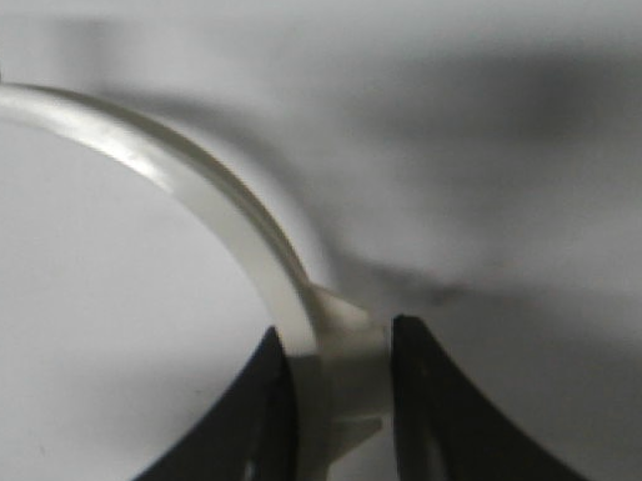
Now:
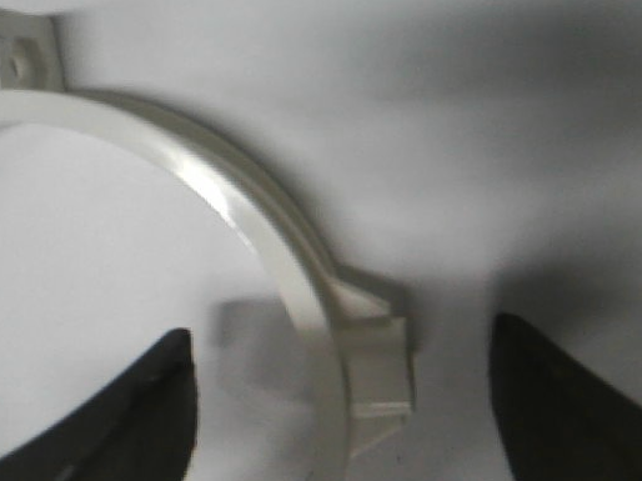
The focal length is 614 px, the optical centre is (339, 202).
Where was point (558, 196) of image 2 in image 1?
[407, 256]
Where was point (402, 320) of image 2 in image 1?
moved
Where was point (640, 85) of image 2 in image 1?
[480, 177]
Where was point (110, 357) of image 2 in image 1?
[1, 339]
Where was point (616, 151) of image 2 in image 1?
[456, 227]
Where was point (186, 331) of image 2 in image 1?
on the gripper
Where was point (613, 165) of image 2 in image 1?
[452, 238]
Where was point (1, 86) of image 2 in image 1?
out of view
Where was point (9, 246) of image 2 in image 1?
out of view
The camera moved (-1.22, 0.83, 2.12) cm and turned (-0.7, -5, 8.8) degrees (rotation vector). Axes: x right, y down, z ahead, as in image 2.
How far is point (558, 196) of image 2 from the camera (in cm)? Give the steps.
Same point in image 1: (407, 256)
Lens distortion: small
Without the rotation = (407, 256) rotated by (0.7, 5, -8.8) degrees = (469, 234)
Shift in x = 469 - 558 = -89 px
Pixels from centre = 469 - 339 = 130 px
Depth = (focal length * move right - pixels from centre * move ahead) / shift = (614 * (-1.22) - 130 * 2.12) / (-89) = (-749.08 - 275.6) / (-89) = -1024.68 / (-89) = 11.5 cm
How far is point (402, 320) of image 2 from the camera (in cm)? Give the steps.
Same point in image 1: it moved, so can't triangulate
Estimated depth ~ 11.5 cm
